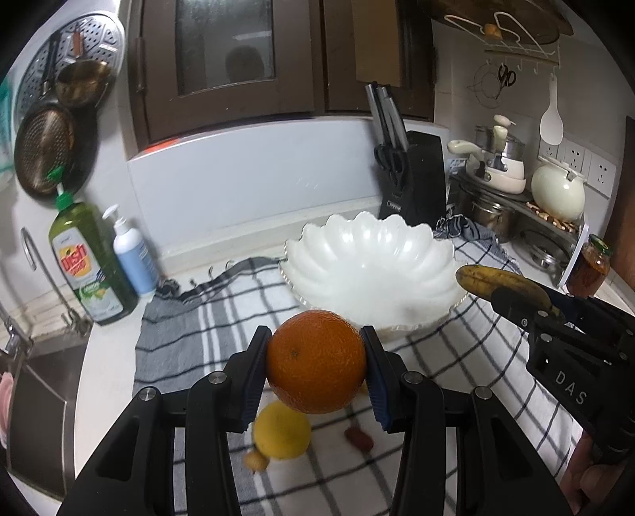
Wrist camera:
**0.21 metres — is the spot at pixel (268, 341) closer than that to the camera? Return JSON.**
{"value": true}

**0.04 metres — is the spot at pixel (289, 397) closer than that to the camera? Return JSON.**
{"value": false}

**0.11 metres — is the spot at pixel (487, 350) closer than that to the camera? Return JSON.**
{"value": false}

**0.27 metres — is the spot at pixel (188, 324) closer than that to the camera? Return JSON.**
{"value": false}

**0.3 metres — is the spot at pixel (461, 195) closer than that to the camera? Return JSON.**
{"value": false}

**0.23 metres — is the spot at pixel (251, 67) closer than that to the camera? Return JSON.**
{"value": false}

